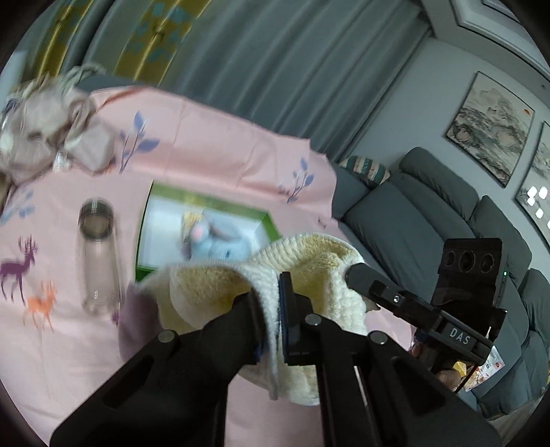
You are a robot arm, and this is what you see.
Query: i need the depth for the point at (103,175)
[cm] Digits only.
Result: 34.7
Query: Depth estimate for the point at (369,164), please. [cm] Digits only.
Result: 119.5
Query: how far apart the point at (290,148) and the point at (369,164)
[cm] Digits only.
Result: 69.8
